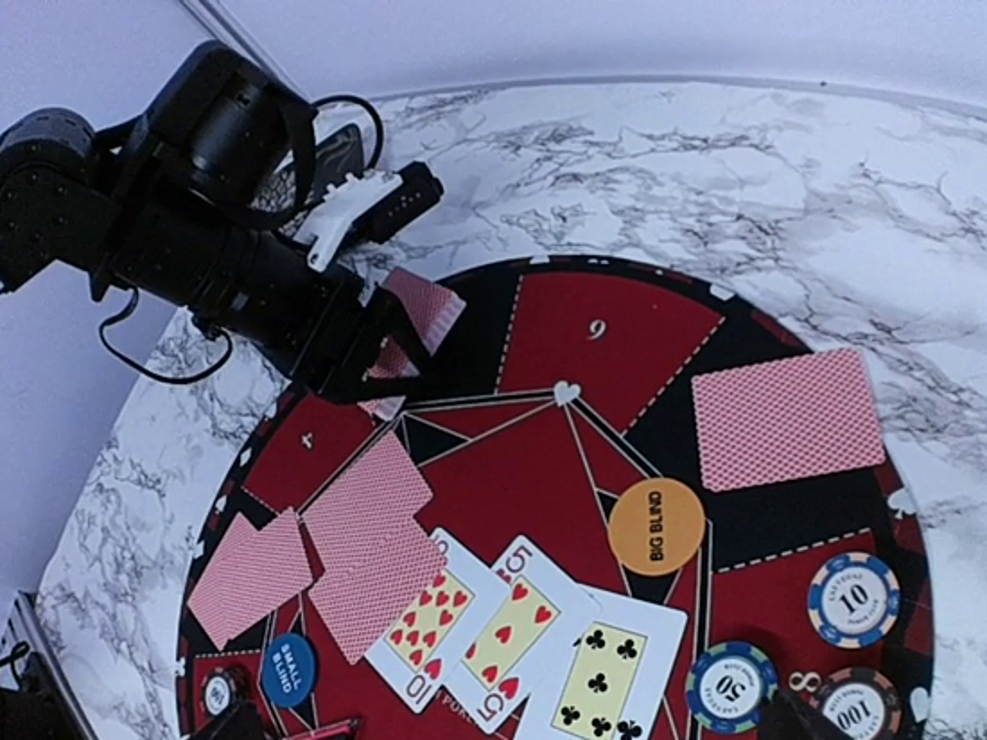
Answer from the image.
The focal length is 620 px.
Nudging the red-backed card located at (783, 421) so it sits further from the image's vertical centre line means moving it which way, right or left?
right
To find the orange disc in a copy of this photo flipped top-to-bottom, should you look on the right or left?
right
